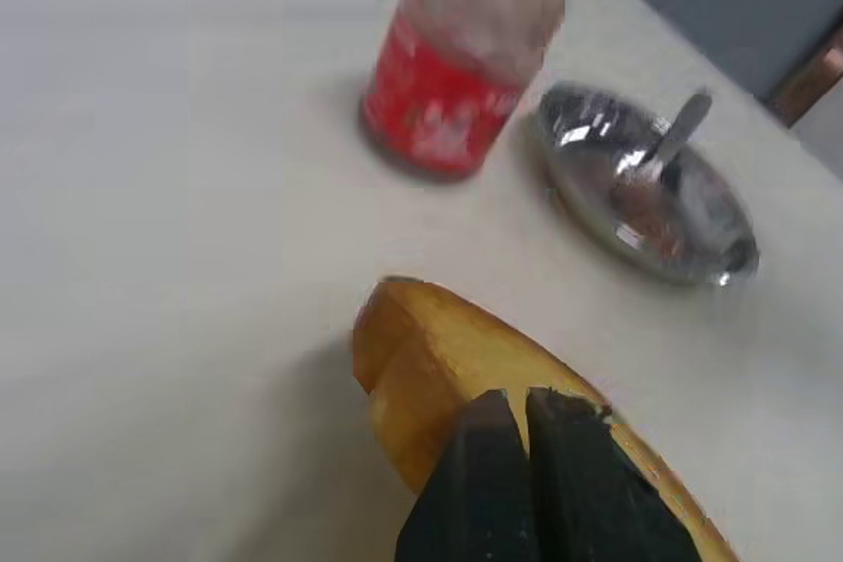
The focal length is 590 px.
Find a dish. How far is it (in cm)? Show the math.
Position in the image: (649, 191)
Edges: (548, 93), (731, 283)
Size in pixels = √((731 - 548)² + (283 - 93)²) = 264 px
Actual size ≈ 13.9 cm
Distance = focal length × actual size / size in pixels = 590 × 13.9 / 264 = 31.1 cm
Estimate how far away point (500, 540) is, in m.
0.061
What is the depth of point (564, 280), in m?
0.265
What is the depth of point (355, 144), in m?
0.243
